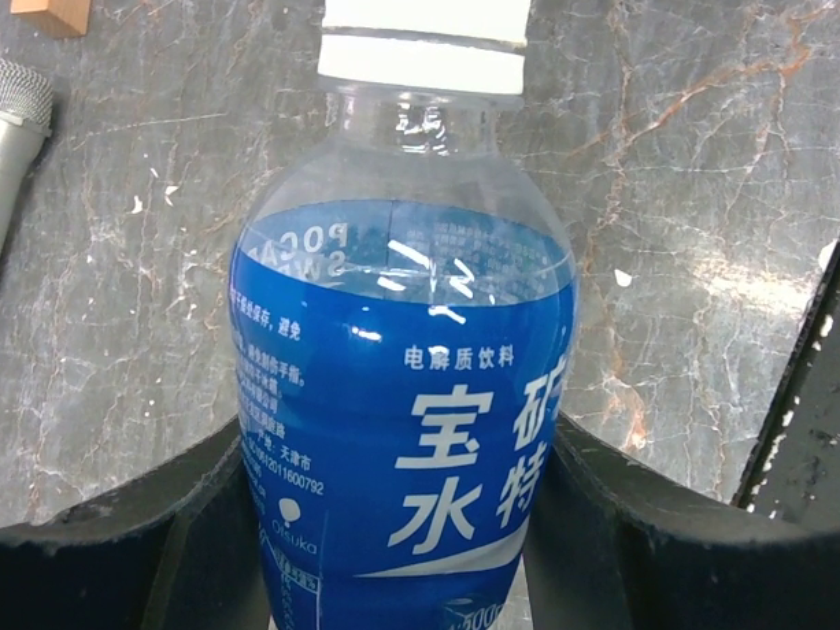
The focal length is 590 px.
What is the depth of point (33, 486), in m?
0.360
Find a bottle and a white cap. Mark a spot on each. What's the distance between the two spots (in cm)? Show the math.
Bottle: pixel (404, 267), depth ≈ 7.7 cm
White cap: pixel (417, 63), depth ≈ 8.0 cm
Offset in the image plane ≈ 2.8 cm
Depth offset = 8.0 − 7.7 = 0.3 cm
Straight-line distance = √(offset in the image plane² + depth offset²) = √(2.8² + 0.3²) = 2.8 cm
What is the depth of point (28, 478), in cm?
36.2
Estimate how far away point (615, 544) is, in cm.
7.4
